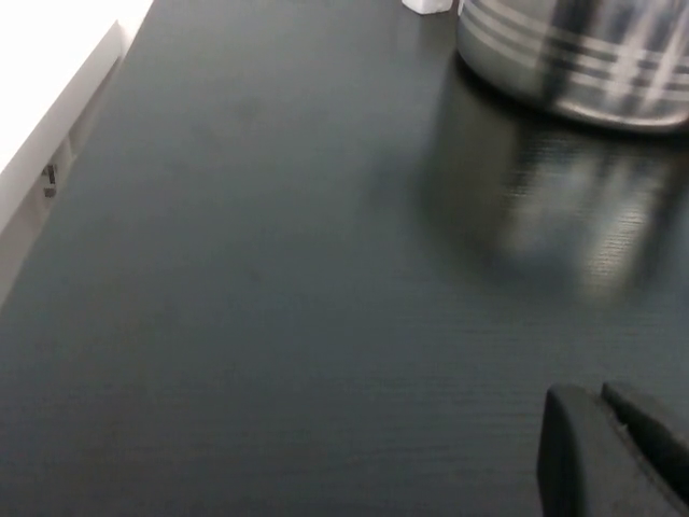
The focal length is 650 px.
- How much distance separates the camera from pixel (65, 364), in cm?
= 22.3
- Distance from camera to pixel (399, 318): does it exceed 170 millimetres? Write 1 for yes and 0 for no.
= 1
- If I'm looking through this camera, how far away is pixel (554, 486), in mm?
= 102
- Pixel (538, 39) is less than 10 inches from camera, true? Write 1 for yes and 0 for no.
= 0
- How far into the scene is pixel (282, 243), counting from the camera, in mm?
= 287
